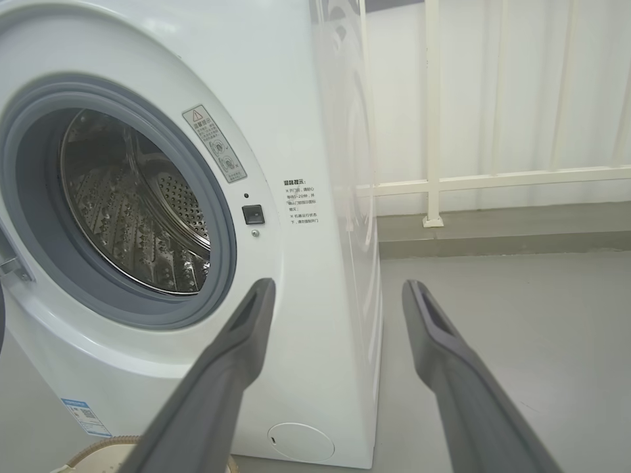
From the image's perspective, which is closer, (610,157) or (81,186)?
(81,186)

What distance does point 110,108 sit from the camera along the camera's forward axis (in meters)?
0.351

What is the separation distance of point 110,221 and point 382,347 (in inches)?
26.10

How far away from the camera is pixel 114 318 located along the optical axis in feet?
1.607

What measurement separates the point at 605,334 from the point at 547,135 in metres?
0.694

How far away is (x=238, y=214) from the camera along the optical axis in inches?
14.56

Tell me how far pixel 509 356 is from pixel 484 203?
763 millimetres

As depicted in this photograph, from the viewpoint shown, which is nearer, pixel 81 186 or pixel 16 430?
pixel 81 186

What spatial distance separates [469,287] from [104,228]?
0.931 m

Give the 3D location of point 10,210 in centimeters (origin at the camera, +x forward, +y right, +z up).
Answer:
(44.7, -41.4, 3.5)

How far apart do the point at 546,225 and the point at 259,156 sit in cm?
112.8

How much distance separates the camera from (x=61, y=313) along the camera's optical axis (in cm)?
51.2

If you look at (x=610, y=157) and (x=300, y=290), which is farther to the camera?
(x=610, y=157)

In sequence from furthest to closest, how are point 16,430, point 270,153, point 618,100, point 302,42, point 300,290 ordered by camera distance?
point 618,100
point 16,430
point 300,290
point 270,153
point 302,42

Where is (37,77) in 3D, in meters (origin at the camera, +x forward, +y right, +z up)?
(0.361, -0.298, 0.171)

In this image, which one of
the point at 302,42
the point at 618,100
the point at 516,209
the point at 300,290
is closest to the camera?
the point at 302,42

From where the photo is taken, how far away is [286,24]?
267 mm

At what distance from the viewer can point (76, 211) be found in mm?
537

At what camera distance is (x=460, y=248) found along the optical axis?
1.107m

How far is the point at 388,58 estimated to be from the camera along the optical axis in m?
1.122

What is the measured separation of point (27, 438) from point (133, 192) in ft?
1.982

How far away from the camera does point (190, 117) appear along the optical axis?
0.337 metres

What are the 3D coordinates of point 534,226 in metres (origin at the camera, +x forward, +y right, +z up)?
(1.075, 0.745, 0.034)
